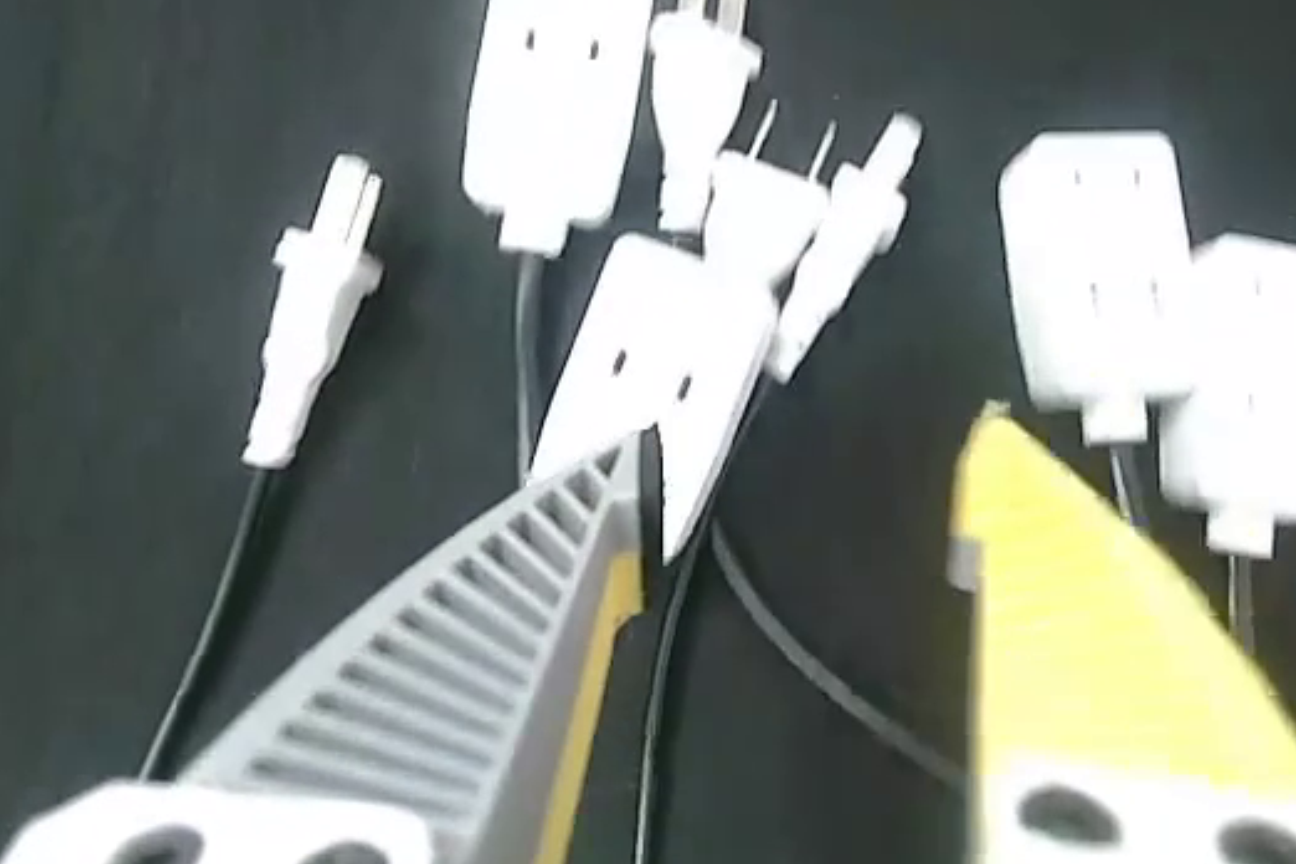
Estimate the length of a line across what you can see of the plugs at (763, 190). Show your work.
Real size: about 2.3 cm
Endpoints: (712, 170), (823, 214)
Size in the image = sqrt((823 - 712)^2 + (214 - 170)^2) = 119 px
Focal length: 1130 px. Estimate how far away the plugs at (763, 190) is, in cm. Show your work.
Depth = focal length * real size / size in the image = 1130 * 2.3 / 119 = 21.8 cm
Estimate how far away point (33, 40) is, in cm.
21.6
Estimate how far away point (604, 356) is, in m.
0.193
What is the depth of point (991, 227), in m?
0.228
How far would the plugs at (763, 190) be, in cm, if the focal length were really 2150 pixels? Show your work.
Depth = focal length * real size / size in the image = 2150 * 2.3 / 119 = 41.6 cm
